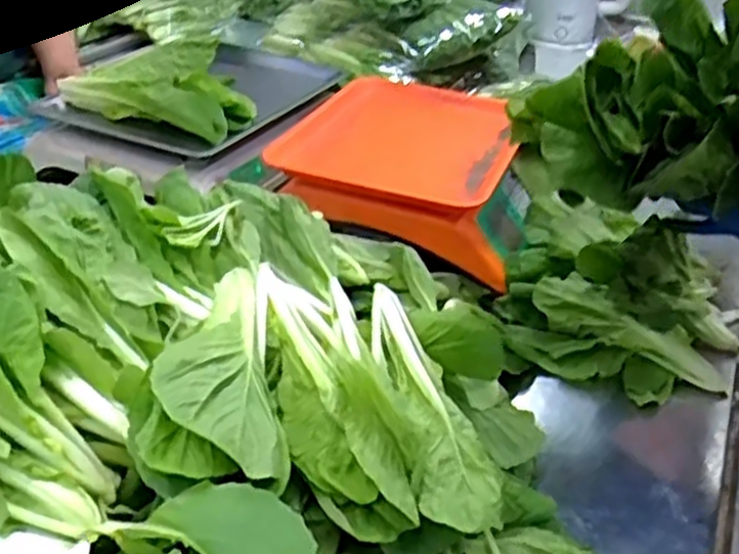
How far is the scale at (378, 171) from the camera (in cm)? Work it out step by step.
Edges: (275, 138), (517, 239)
True size ~ 28.4 cm
Size in pixels = sqrt((517 - 275)**2 + (239 - 138)**2) = 262 px
Focal length ~ 780 px
Depth = focal length * true size / size in pixels = 780 * 28.4 / 262 = 84.5 cm
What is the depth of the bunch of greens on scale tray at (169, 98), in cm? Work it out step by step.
Edges: (58, 81), (247, 125)
True size ~ 21.2 cm
Size in pixels = sqrt((247 - 58)**2 + (125 - 81)**2) = 194 px
Depth = focal length * true size / size in pixels = 780 * 21.2 / 194 = 85.2 cm
